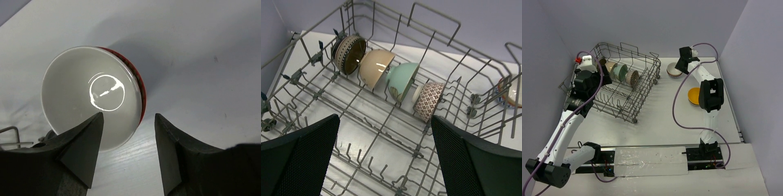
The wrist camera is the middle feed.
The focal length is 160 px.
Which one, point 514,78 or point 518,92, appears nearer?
point 518,92

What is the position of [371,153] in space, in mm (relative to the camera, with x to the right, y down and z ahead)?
(-48, 137, 403)

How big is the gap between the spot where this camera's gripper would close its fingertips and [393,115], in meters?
0.306

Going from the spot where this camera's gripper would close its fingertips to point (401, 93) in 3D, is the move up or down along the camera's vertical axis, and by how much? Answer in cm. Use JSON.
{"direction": "up", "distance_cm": 3.0}

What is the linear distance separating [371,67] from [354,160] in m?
0.230

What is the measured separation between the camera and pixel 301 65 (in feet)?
1.658

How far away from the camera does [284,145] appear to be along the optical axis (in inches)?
2.98

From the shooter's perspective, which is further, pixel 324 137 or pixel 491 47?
pixel 491 47

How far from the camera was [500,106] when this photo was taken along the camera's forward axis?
1.792ft

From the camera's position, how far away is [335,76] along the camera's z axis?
46.6cm

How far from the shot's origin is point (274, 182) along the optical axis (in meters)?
0.070

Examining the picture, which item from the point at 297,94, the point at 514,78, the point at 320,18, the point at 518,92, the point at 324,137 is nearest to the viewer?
the point at 324,137

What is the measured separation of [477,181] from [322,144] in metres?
0.098

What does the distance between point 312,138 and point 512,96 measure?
566 mm

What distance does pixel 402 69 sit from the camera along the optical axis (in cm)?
38.2

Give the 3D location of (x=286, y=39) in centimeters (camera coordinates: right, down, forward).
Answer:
(-37.3, -21.0, 56.1)

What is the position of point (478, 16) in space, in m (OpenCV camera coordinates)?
(0.270, -0.252, 0.485)

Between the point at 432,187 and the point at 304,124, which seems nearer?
the point at 432,187

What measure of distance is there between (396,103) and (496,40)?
0.431 metres

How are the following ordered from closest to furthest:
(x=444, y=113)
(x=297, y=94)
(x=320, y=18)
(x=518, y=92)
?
(x=518, y=92)
(x=297, y=94)
(x=444, y=113)
(x=320, y=18)

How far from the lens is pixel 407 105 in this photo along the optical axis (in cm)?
47.6

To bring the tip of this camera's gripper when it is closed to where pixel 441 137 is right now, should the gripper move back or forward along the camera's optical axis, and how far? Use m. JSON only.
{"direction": "back", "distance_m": 0.031}

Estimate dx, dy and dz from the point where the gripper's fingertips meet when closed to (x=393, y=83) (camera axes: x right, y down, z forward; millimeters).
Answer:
(14, -55, 233)

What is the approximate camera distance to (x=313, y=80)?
469mm

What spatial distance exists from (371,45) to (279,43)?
12.14 inches

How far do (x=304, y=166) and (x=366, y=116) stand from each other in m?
0.349

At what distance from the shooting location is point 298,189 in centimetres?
8.6
